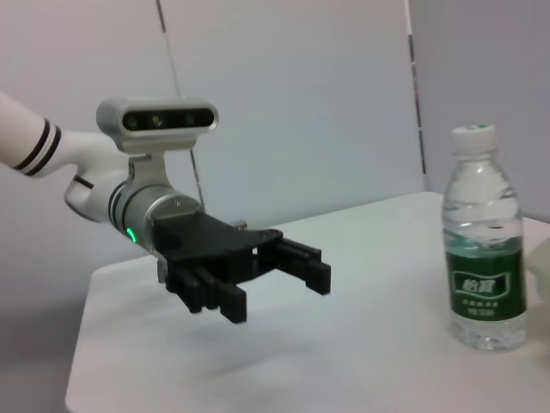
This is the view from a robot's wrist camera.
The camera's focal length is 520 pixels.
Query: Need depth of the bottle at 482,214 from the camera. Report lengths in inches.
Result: 15.7 inches
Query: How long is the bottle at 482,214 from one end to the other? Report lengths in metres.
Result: 0.181 metres
